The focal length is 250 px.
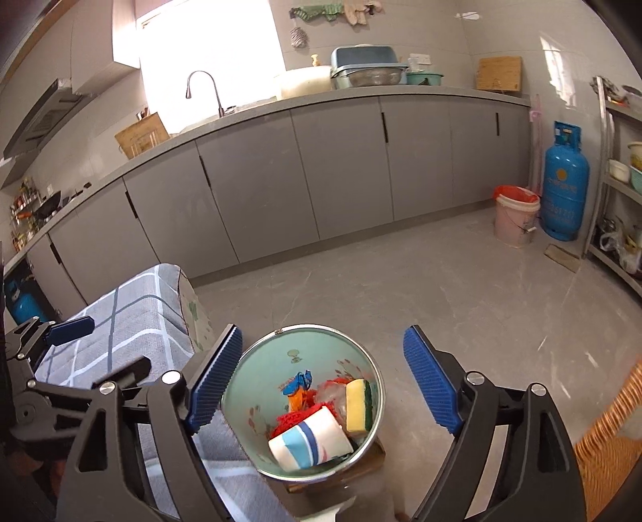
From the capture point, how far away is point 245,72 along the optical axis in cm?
115.6

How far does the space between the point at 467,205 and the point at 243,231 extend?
1.31m

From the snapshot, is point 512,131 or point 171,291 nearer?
point 171,291

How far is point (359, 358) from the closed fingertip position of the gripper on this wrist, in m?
0.22

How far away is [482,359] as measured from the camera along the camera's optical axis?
0.62 metres

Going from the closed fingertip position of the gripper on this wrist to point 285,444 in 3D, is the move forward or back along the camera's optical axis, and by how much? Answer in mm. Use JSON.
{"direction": "forward", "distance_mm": 110}

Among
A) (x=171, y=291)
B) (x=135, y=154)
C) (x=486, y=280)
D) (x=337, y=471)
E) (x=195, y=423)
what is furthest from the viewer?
(x=135, y=154)

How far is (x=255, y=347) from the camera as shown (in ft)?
1.12

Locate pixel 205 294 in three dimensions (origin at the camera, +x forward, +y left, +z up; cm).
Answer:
(120.0, 61.1, -15.9)

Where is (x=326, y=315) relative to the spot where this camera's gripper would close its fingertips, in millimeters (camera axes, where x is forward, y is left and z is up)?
(810, -18, -159)

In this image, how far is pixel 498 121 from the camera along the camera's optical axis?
1.03 m

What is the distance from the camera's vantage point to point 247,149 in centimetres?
94.5

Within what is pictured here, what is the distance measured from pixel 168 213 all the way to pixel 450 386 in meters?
1.24

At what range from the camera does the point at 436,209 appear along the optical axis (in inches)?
50.54

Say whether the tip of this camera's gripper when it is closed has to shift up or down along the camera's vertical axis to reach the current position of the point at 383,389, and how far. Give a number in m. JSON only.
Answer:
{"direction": "down", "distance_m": 0.109}

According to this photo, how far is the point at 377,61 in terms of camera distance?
1074mm

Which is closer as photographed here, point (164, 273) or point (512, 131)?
point (164, 273)

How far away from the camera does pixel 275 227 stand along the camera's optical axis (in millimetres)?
1166

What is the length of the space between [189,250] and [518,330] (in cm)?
147.3

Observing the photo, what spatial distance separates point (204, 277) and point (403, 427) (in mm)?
1170

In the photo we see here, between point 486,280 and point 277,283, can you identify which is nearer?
point 486,280

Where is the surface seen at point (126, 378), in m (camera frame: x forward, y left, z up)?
(0.107, 0.122, -0.072)

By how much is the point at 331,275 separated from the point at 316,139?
2.015ft

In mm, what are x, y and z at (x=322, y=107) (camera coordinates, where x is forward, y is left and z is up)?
(908, -3, 666)

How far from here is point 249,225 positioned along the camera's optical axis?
113.1cm

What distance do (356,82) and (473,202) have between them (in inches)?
38.85

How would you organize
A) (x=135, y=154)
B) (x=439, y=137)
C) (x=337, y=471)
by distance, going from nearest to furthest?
(x=337, y=471)
(x=439, y=137)
(x=135, y=154)
